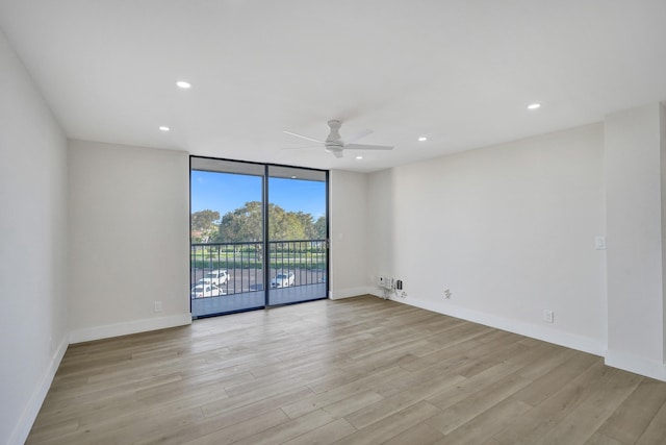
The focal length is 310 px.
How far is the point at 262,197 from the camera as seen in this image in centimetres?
523

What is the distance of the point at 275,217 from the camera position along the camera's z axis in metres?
5.42

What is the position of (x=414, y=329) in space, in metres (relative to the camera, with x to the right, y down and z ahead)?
(1.07, 1.41, 4.04)

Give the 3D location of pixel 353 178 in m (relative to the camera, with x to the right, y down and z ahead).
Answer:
(0.40, -0.86, 6.03)

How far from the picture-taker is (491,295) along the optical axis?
416 cm

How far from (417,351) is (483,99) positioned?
258 centimetres

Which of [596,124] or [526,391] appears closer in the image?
[526,391]

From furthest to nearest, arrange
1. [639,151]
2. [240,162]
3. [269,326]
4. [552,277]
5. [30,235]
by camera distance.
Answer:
[240,162], [269,326], [552,277], [639,151], [30,235]

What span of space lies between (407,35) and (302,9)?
608 mm

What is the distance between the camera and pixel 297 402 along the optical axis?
7.86 feet

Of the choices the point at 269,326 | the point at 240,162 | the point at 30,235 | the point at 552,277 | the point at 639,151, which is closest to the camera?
the point at 30,235

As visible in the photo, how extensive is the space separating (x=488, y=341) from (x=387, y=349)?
125cm

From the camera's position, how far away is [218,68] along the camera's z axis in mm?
2080

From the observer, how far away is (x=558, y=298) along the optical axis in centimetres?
353

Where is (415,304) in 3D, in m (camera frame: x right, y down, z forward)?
(1.40, 1.39, 5.19)

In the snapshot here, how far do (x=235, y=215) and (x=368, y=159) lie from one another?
7.78ft

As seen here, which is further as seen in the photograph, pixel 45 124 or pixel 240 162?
pixel 240 162

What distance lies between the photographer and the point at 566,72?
2.18m

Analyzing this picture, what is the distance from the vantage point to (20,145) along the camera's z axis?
2.00 metres

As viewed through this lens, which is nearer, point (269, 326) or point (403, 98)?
point (403, 98)

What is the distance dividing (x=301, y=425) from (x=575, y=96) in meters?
3.37

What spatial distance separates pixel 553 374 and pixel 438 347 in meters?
1.05

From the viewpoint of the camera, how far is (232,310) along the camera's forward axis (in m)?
4.92
